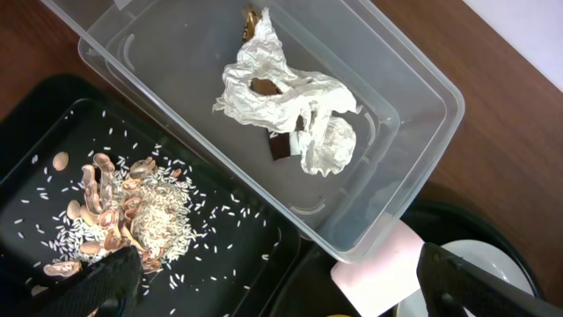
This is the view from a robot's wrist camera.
1. Which direction along each gripper axis, and how far, to get the fingertips on the pink cup at pixel column 383, row 273?
(A) 9.5 cm to the right, 14.1 cm down and 12.2 cm forward
(B) 9.5 cm to the right, 14.1 cm up and 12.2 cm forward
(C) 9.5 cm to the left, 14.1 cm up and 12.2 cm forward
(D) 9.5 cm to the left, 14.1 cm down and 12.2 cm forward
A
